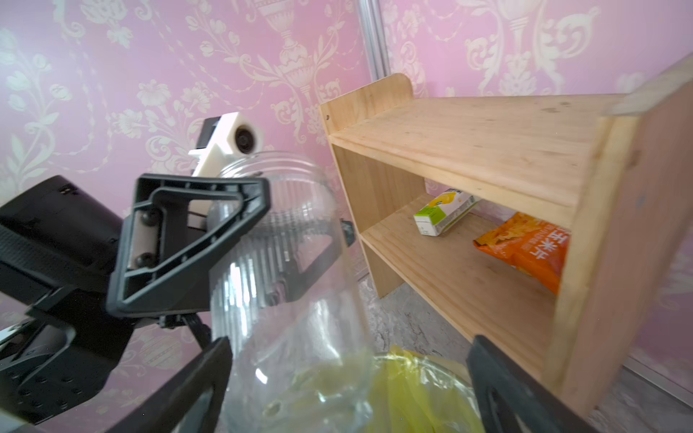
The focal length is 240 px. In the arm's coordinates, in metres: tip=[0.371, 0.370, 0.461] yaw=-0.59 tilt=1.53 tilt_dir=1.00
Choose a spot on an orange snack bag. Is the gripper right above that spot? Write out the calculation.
Orange snack bag: at (528, 242)
Going straight down, the gripper lands at: (356, 370)
Error right in the image ≈ 0.214 m
Error up in the image ≈ 0.226 m
Image right, in the arm's axes = (cos(yaw), sin(yaw)) = (cos(-0.59), sin(-0.59)) = (0.831, -0.556)
Image up, in the arm's axes = (-sin(yaw), cos(yaw)) = (0.556, 0.831)
Move = error right * image right + error up * image up = 0.214 * (0.831, -0.556) + 0.226 * (0.556, 0.831) = (0.303, 0.069) m
New position = tip + move = (0.371, 0.370) + (0.303, 0.069) = (0.674, 0.439) m
Length of the move = sqrt(0.303^2 + 0.069^2) = 0.311 m
Lined up (within 0.02 m)? 0.311 >= 0.02, so no
